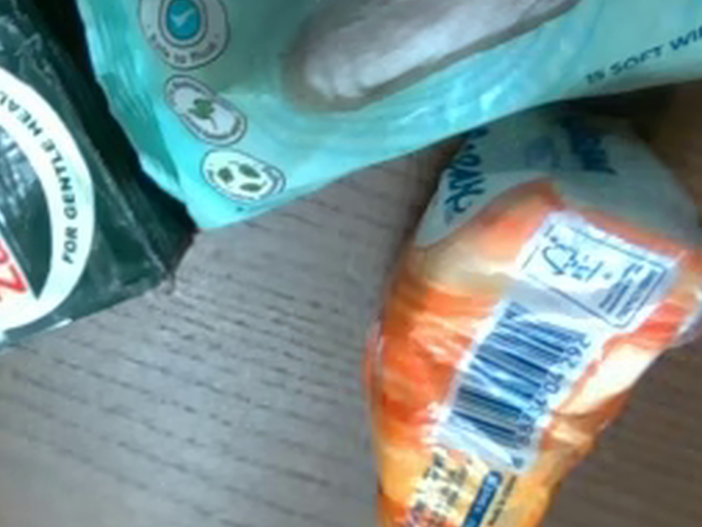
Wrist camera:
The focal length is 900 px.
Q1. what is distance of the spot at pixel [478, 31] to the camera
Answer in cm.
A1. 13 centimeters

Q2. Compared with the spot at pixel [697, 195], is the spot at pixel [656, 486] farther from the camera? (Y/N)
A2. Y

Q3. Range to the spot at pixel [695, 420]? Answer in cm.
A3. 20 centimeters

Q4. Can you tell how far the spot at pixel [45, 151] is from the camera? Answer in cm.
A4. 16 centimeters

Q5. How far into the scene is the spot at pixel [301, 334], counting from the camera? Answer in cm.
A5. 20 centimeters

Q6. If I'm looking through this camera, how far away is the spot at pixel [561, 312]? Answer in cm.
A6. 13 centimeters

